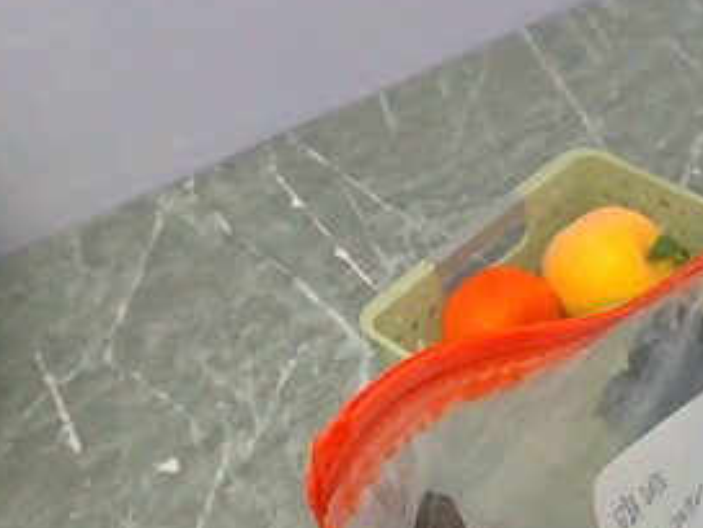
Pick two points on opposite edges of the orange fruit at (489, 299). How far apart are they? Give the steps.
True span ≈ 6.6 cm
Opposite edges: (442, 310), (548, 287)
Span in pixels = √((548 − 442)² + (310 − 287)²) = 108 px
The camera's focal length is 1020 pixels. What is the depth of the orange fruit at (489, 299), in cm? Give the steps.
Depth = focal length × true span ÷ span in pixels = 1020 × 6.6 ÷ 108 = 62.3 cm
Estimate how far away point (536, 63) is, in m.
0.880
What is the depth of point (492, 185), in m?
0.778
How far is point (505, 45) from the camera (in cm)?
90.2
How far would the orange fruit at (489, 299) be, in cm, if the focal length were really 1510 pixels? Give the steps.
Depth = focal length × true span ÷ span in pixels = 1510 × 6.6 ÷ 108 = 92.3 cm
